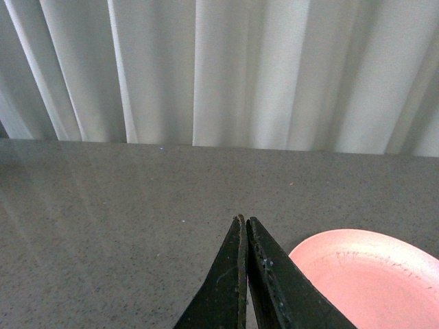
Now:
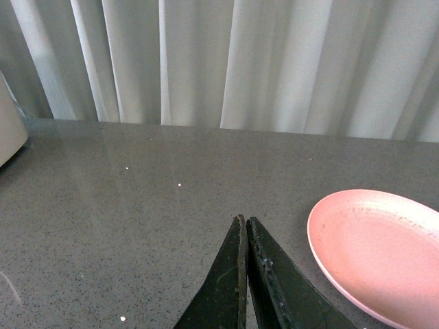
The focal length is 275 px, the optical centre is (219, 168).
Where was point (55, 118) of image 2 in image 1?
[10, 137]
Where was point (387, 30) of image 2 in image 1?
[376, 33]
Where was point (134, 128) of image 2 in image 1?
[97, 147]
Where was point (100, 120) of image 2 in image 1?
[60, 139]
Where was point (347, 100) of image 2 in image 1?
[333, 111]
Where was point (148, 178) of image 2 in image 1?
[100, 214]
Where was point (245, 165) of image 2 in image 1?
[215, 193]
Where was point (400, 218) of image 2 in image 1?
[394, 264]
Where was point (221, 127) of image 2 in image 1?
[194, 144]
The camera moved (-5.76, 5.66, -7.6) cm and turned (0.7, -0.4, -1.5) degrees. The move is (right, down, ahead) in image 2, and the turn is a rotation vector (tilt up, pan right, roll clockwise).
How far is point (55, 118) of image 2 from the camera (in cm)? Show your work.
Same point in image 1: (10, 137)
Lens distortion: small
Corrected for the turn = (10, 137) rotated by (-0.7, 0.4, 1.5) degrees = (14, 135)
Parallax in x = 14 - 55 = -41 px
Pixels from centre = 14 - 219 = -205 px
Depth = (focal length * move right - pixels from centre * move ahead) / parallax = (275 * (-5.76) - (-205) * (-7.6)) / (-41) = (-1584 - 1558) / (-41) = -3142 / (-41) = 76.6 cm
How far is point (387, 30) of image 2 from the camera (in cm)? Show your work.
Same point in image 1: (376, 33)
Lens distortion: small
Corrected for the turn = (376, 33) rotated by (-0.7, 0.4, 1.5) degrees = (381, 41)
Parallax in y = 41 - 30 = 11 px
Pixels from centre = 41 - 168 = -127 px
Depth = (focal length * move down - pixels from centre * move ahead) / parallax = (275 * 5.66 - (-127) * (-7.6)) / 11 = (1556.5 - 965.2) / 11 = 591.3 / 11 = 53.8 cm
